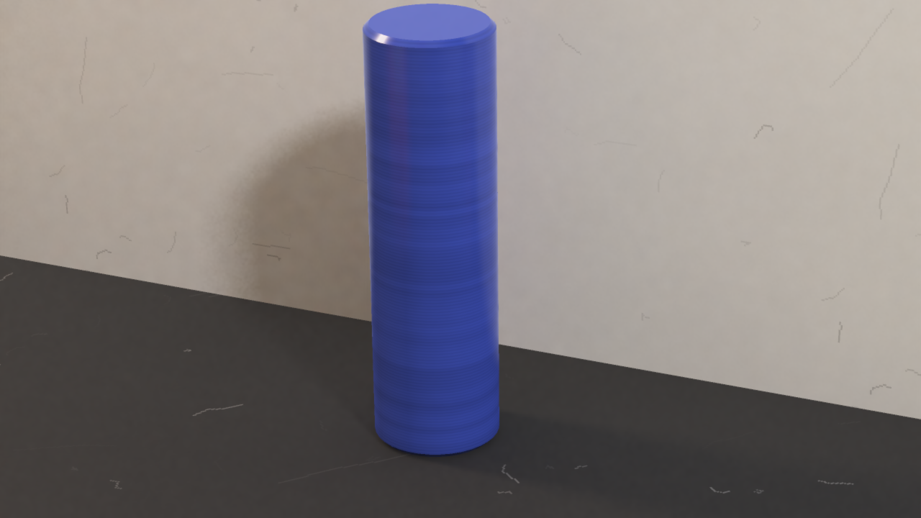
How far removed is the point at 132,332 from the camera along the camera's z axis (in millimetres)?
505

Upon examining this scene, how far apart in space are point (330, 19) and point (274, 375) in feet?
0.257

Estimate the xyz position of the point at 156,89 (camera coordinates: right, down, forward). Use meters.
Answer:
(-0.070, -0.039, 0.509)

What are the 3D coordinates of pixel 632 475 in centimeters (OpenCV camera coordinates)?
(3.4, 4.3, 44.1)

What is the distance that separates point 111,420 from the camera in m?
0.466

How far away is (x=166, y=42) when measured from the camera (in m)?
0.503

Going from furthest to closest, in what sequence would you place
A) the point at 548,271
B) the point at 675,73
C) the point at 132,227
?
the point at 132,227, the point at 548,271, the point at 675,73

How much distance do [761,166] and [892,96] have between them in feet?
0.105

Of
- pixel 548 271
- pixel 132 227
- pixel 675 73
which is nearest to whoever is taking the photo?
pixel 675 73

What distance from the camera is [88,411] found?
0.470 metres

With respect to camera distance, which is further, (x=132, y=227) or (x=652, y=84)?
(x=132, y=227)

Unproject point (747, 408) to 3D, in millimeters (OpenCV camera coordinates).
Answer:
(60, 31, 467)

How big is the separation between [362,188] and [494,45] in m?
0.082

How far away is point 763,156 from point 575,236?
0.048m

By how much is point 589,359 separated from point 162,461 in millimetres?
99

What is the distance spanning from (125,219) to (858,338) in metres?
0.177

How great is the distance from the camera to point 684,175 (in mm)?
463

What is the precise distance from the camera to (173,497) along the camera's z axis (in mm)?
435

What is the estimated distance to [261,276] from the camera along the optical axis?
1.695ft

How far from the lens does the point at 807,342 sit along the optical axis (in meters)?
0.465

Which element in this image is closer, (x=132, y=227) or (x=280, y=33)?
(x=280, y=33)

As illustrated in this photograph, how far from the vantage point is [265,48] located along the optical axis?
1.617 ft
